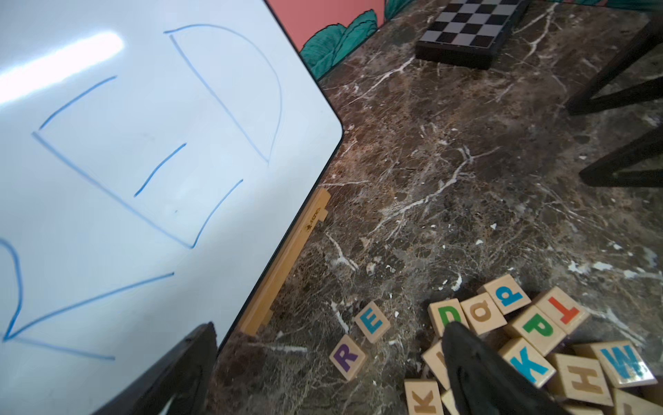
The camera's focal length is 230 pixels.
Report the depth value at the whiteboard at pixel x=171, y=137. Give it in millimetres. Estimated at 216 millimetres.
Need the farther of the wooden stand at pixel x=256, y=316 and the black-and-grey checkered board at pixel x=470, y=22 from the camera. the black-and-grey checkered board
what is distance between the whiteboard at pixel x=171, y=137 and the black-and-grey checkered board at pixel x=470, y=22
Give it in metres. Around 0.564 metres.
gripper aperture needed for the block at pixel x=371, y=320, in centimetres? Close to 3.0 centimetres.
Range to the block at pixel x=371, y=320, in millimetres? Close to 256 millimetres.
